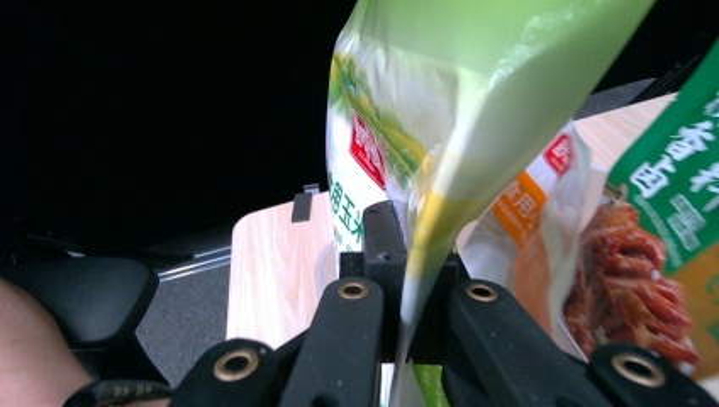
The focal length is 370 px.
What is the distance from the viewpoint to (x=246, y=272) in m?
0.394

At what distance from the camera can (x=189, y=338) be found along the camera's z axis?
1.088 meters

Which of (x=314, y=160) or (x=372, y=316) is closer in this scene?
(x=372, y=316)

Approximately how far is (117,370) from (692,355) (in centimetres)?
50.8

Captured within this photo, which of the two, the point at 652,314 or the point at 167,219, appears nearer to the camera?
the point at 652,314

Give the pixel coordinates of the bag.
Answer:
[441, 111]

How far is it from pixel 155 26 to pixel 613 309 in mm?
859

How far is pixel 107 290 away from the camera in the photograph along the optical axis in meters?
0.341

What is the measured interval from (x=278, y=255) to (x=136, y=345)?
0.209 meters

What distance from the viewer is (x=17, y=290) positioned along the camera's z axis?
0.319 meters

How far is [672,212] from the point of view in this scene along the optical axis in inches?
8.44

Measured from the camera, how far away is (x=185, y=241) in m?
1.244

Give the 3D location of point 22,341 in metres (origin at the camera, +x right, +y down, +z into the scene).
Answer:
(-0.241, 0.099, 0.264)

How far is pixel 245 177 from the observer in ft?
3.320

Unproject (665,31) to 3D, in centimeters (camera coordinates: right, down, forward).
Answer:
(88.7, -50.1, 105.6)

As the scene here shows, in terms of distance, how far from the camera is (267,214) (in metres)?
0.447

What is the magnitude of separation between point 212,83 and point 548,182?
78.5cm

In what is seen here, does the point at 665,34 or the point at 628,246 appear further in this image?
the point at 665,34
